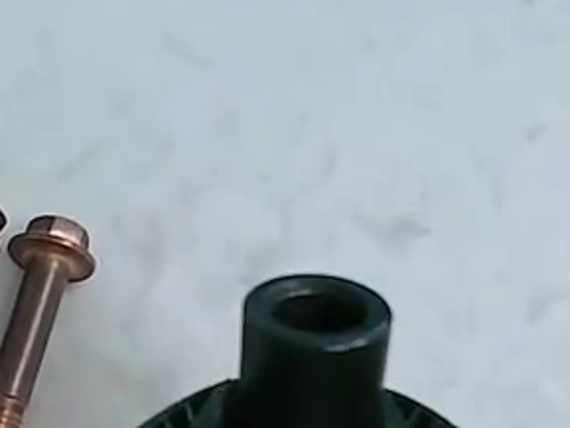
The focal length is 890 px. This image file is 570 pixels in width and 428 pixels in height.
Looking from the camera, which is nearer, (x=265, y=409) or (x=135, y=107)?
(x=265, y=409)

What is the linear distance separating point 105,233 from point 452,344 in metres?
0.094

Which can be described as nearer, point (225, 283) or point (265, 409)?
point (265, 409)

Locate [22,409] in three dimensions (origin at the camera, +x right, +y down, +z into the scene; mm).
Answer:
(-56, 42, 192)

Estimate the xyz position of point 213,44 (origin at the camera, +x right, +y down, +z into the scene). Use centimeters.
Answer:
(-2.1, -5.1, 27.5)

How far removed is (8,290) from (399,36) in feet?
0.494

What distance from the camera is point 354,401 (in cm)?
11.6

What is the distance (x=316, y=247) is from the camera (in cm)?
23.9

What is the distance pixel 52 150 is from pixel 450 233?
4.37 inches

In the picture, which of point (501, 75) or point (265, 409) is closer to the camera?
point (265, 409)

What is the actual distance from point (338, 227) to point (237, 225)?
0.091 feet

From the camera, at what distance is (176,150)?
249 millimetres

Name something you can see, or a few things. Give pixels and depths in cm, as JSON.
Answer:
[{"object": "loose black sleeve", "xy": [314, 387], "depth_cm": 11.4}]

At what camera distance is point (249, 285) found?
0.748 feet

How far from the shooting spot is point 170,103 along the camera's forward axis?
0.848 feet

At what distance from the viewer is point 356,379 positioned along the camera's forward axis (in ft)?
0.378

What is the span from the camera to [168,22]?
0.908 feet

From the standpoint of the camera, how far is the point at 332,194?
9.85 inches
